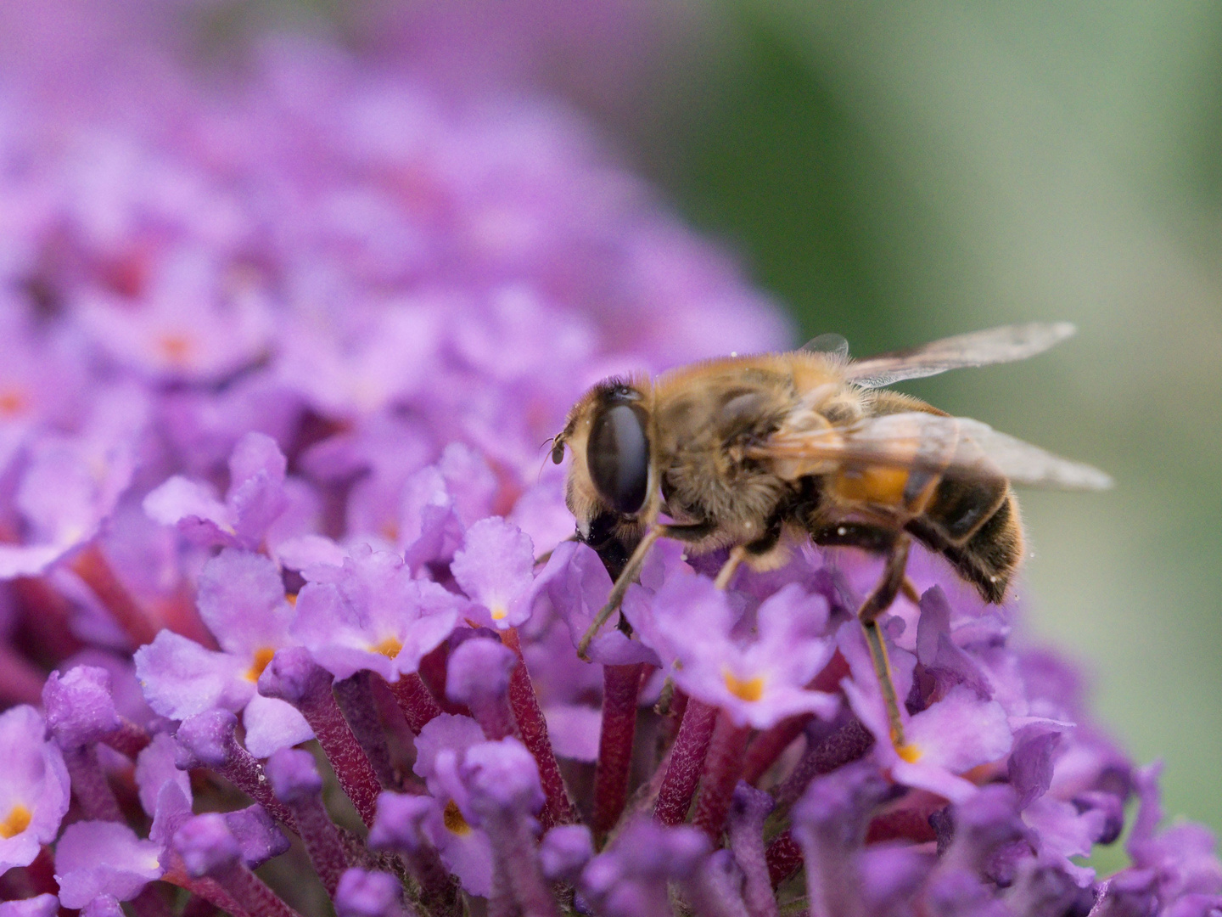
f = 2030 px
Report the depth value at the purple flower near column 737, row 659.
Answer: 5 cm.
